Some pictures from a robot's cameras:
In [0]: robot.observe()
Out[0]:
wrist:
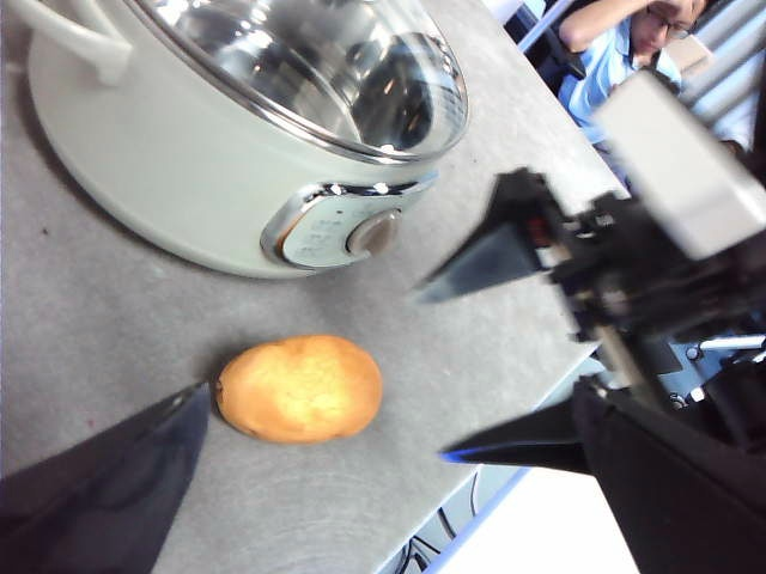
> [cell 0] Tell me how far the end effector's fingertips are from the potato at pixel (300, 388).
6.4 inches
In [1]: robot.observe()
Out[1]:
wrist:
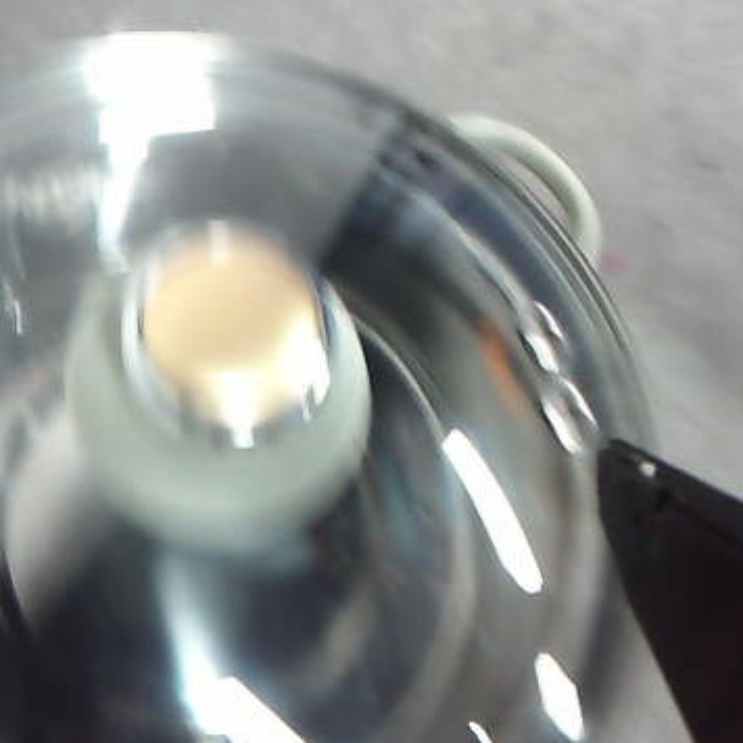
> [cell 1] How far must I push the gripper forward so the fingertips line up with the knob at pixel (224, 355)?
2.7 inches
